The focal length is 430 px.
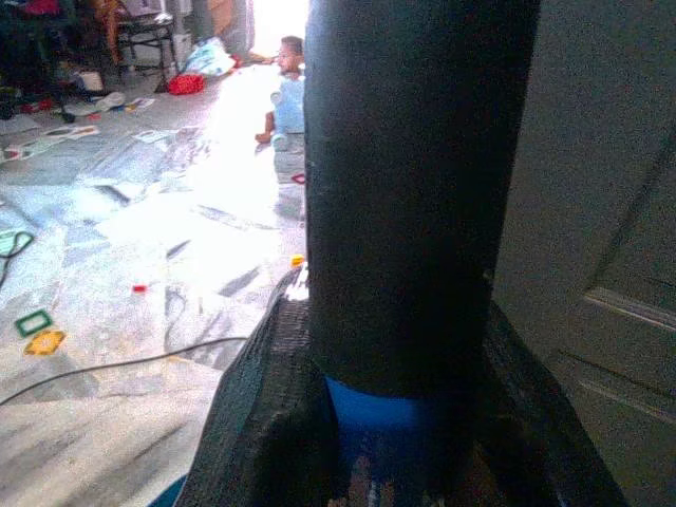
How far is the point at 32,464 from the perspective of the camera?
86.7 cm

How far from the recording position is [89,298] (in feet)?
4.020

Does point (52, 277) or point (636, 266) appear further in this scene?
point (52, 277)

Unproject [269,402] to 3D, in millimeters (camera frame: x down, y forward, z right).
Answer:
(20, 58, -9)

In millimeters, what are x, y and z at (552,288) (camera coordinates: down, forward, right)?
(36, 414, 207)

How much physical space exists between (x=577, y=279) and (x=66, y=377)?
1.097m

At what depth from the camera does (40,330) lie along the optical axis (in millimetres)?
1125

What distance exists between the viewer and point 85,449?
0.894 meters

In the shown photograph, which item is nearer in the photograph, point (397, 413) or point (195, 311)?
point (397, 413)

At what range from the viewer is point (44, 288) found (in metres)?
1.245

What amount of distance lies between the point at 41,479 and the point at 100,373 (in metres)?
0.241

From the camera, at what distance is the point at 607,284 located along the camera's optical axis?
0.384 m

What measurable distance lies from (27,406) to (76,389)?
0.094m

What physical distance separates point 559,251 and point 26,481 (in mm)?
1023

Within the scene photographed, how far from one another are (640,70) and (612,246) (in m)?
0.141

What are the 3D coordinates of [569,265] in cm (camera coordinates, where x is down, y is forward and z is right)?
(1.3, 39.4, 21.3)

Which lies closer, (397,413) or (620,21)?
(397,413)

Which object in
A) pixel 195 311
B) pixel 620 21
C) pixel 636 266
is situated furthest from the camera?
pixel 195 311

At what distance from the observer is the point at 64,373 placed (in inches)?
40.48

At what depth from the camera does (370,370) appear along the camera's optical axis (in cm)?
6.0

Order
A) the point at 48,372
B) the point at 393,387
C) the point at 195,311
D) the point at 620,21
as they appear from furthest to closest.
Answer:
the point at 195,311
the point at 48,372
the point at 620,21
the point at 393,387

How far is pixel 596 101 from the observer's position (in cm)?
32.1

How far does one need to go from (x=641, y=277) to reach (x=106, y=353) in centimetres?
112.6
